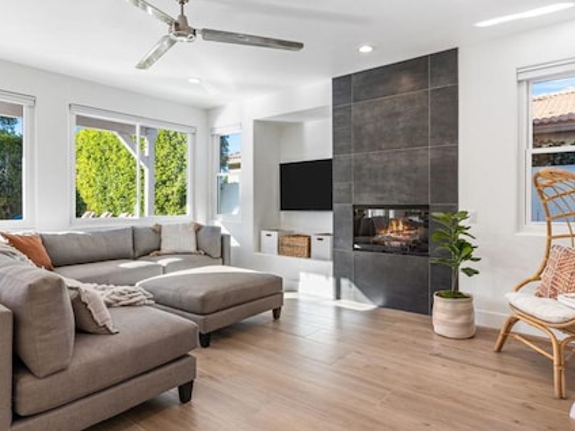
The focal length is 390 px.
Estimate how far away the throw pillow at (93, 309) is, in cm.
203.3
